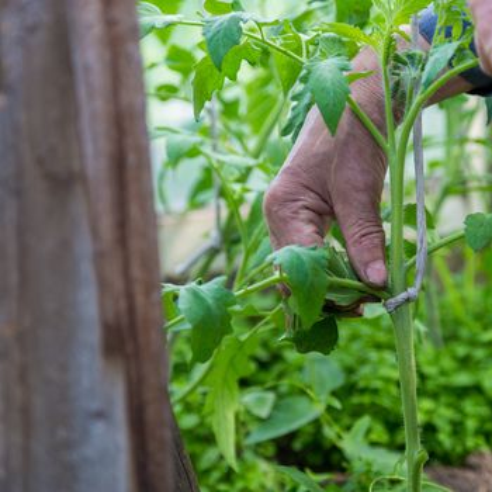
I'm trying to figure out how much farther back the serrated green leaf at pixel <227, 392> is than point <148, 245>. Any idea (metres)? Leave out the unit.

0.537

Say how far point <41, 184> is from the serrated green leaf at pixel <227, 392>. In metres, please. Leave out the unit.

0.587

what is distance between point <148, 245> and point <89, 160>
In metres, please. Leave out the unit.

0.062

